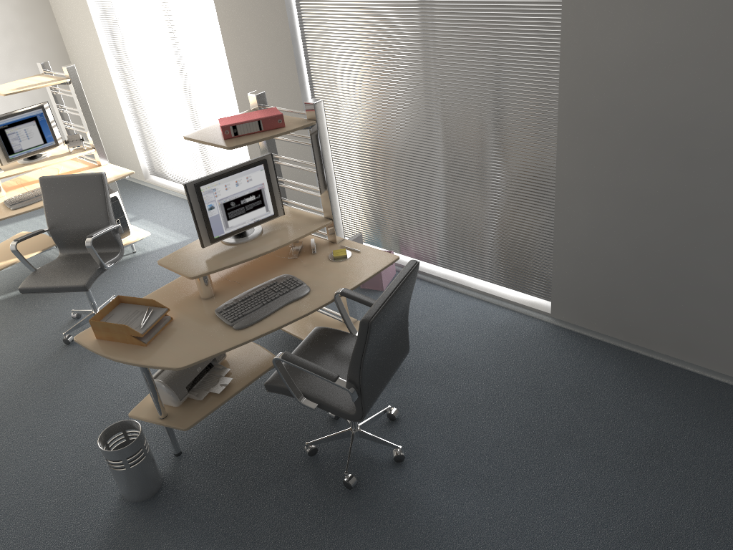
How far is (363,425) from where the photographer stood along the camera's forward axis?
3.32m

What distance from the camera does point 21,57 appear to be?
6.42 meters

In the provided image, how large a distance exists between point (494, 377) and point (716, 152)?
1.62 metres

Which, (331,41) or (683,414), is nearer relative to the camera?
(683,414)

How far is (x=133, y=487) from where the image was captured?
3.14m

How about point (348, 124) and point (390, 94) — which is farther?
point (348, 124)

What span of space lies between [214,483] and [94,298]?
6.46 feet

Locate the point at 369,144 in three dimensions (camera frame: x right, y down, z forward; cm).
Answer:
(2, -92, 448)

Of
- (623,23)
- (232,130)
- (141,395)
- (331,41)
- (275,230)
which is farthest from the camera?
(331,41)

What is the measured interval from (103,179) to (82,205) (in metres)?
0.25

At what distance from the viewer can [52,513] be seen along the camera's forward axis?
3202mm

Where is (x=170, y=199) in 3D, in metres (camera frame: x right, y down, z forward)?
(-2.01, -0.78, 6.52)

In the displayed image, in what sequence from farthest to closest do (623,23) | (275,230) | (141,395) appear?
(141,395) → (275,230) → (623,23)

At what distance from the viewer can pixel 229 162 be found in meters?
5.77

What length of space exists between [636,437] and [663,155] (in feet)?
4.58

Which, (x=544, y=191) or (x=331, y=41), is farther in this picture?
(x=331, y=41)

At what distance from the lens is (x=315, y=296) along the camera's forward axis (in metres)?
3.26

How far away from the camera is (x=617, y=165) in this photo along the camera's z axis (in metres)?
3.26

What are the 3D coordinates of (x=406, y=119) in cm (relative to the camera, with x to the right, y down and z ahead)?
(26, -102, 415)

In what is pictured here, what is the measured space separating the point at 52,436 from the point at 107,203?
158 cm

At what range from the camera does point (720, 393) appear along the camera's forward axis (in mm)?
3337

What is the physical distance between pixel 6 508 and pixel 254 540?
54.2 inches

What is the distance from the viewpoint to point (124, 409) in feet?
12.5
